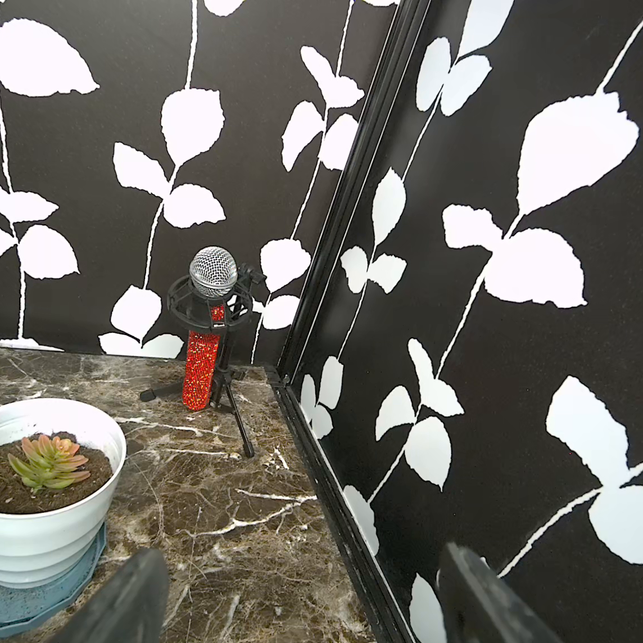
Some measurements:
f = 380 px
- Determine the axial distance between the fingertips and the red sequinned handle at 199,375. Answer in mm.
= 373
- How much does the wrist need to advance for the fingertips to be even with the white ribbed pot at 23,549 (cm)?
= 13.1
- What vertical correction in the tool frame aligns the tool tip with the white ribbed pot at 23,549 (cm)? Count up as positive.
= -17.2
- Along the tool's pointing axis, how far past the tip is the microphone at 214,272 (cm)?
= 33.5
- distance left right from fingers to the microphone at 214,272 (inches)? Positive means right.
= -3.6
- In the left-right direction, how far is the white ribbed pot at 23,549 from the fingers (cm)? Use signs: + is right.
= -21.3
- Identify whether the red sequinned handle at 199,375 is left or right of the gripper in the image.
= left
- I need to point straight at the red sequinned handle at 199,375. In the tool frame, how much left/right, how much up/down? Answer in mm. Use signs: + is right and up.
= [-135, -170]
